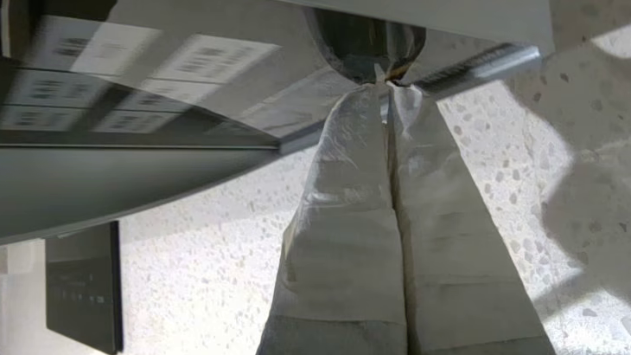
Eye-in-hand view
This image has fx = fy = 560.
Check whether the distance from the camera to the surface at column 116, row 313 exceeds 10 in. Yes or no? yes
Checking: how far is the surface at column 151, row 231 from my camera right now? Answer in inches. around 15.3 in
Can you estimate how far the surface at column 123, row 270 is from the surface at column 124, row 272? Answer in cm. around 0.5 cm
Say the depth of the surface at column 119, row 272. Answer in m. around 0.456 m
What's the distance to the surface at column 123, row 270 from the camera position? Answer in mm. around 448 mm
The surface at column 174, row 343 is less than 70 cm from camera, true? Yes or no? yes
